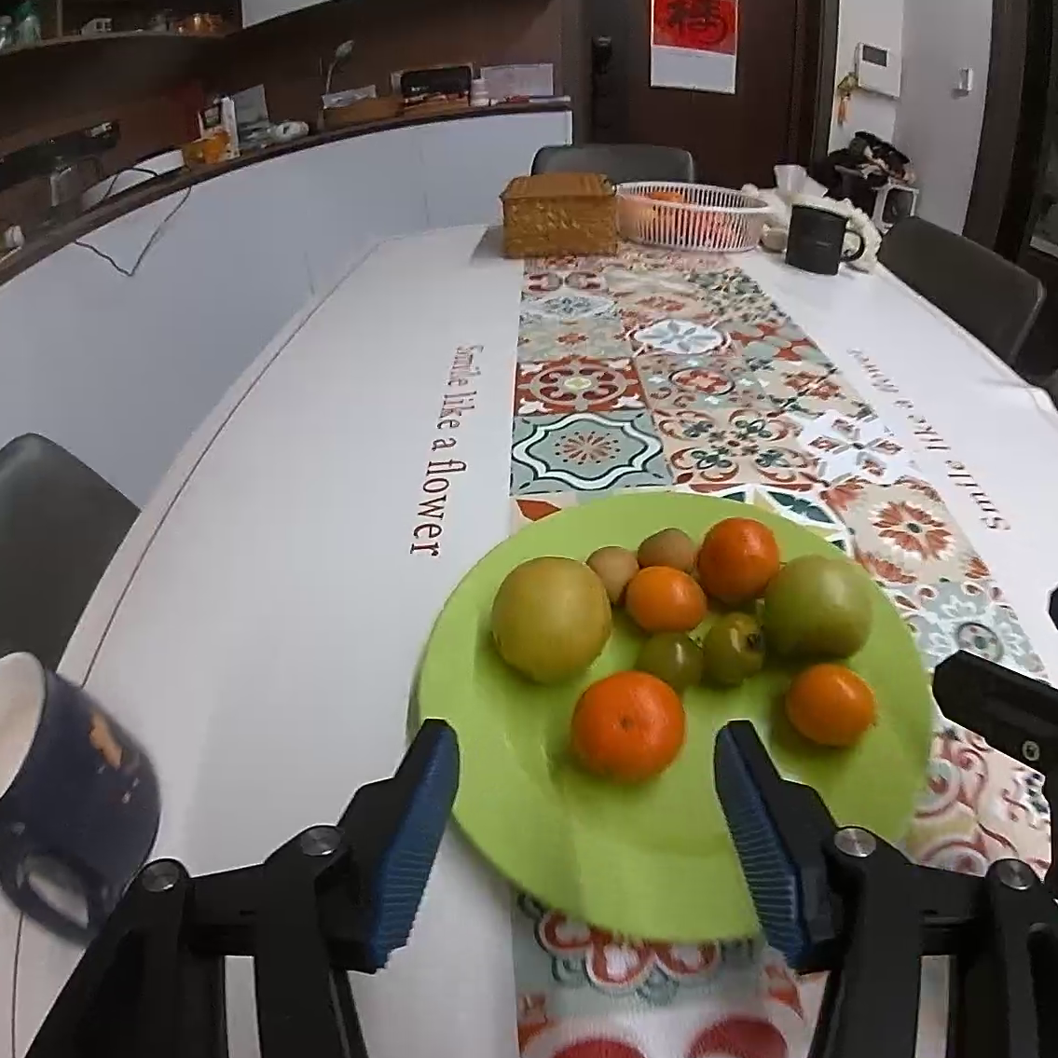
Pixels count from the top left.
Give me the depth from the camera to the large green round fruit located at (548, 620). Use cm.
21.3 cm
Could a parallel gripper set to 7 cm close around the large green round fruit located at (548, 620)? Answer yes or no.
Yes
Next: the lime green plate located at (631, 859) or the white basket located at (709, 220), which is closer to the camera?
The lime green plate
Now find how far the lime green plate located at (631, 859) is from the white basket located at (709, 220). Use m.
0.792 m
